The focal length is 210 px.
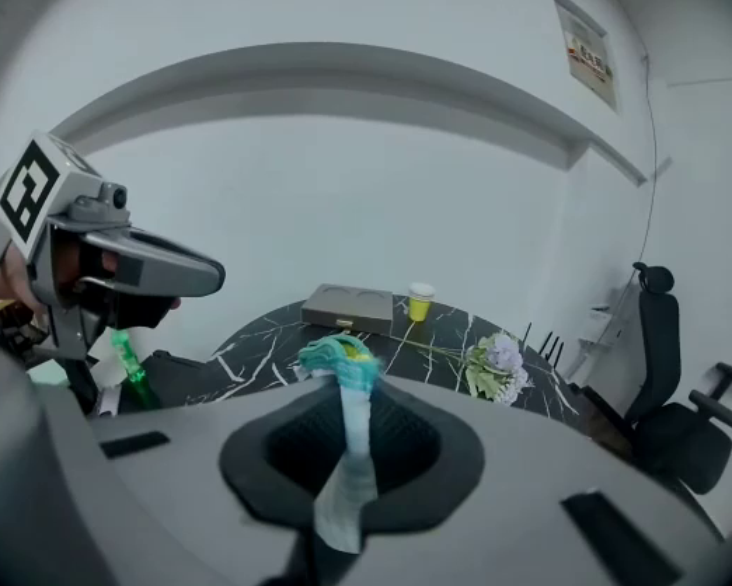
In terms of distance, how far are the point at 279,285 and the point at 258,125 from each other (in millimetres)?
554

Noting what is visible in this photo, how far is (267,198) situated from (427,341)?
653 millimetres

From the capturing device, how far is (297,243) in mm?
684

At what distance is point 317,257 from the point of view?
0.710 metres

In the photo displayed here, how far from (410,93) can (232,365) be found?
92.2cm

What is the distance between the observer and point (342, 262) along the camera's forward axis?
28.62 inches

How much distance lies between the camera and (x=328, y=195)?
63.5 cm

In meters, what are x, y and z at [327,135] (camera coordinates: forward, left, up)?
(0.559, 0.122, 0.495)

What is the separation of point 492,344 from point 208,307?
37.54 inches

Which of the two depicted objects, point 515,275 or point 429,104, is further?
point 515,275

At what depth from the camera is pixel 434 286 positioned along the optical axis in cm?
80.2

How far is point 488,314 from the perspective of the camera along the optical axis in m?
0.890

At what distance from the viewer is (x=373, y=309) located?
572mm

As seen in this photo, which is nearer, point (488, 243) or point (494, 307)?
point (488, 243)

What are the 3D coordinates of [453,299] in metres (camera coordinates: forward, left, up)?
(0.835, -0.358, -0.029)

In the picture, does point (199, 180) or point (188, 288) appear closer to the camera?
point (188, 288)

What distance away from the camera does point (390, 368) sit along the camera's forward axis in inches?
17.11
